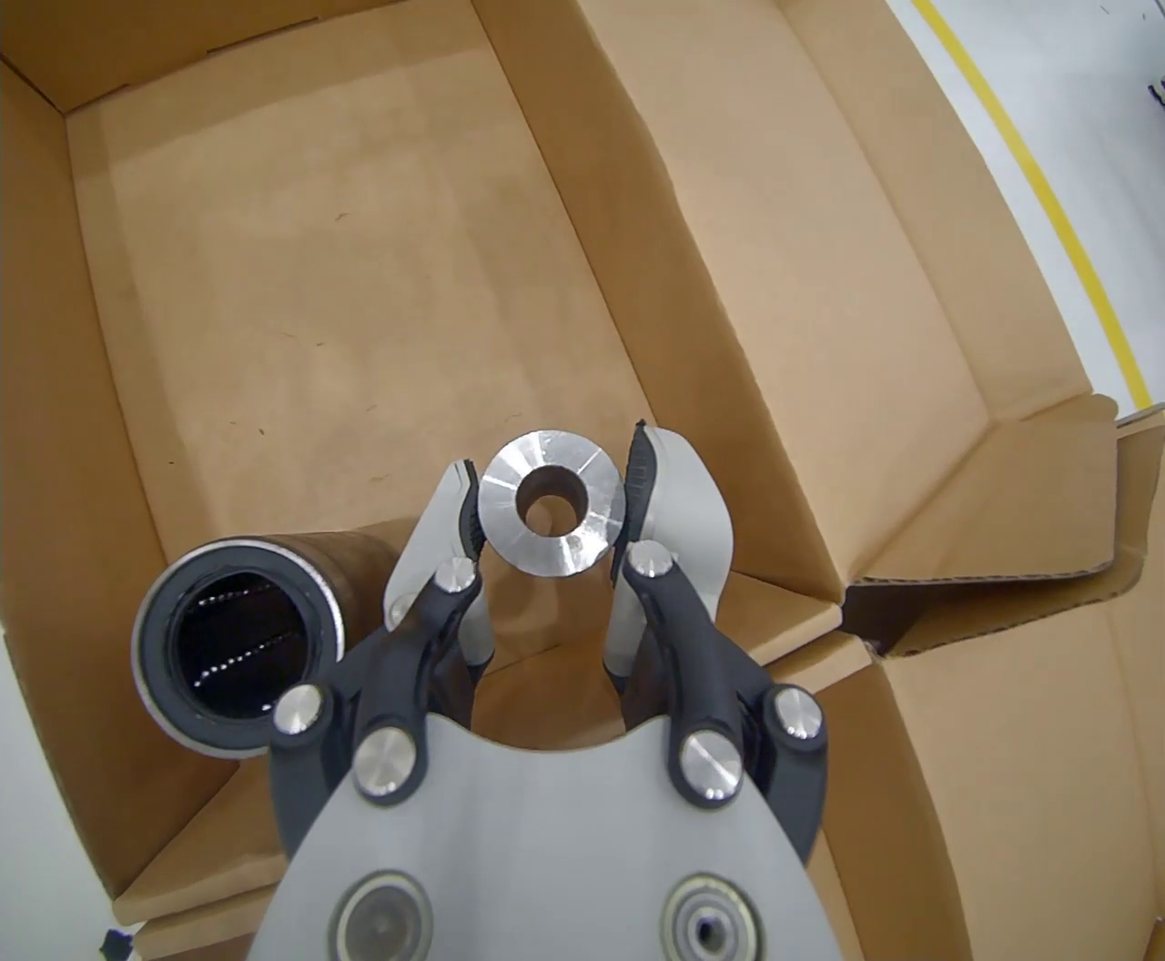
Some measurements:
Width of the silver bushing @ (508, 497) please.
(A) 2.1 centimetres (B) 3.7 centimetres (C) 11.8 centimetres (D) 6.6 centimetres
(B)
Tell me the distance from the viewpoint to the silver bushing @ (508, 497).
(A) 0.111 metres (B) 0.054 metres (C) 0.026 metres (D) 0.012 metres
(A)
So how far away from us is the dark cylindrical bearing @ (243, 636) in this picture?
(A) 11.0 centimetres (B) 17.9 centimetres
(A)
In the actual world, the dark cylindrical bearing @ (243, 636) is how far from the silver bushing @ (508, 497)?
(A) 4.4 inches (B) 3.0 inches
(B)
